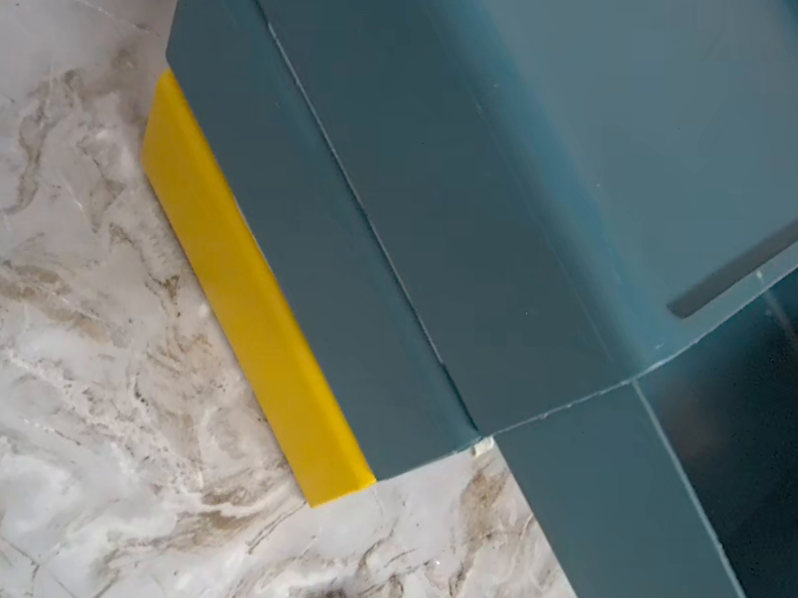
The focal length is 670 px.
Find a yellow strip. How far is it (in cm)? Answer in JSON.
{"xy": [179, 162], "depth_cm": 31.9}
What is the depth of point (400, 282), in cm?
22.5
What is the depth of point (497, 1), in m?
0.173
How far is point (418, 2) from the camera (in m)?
0.174
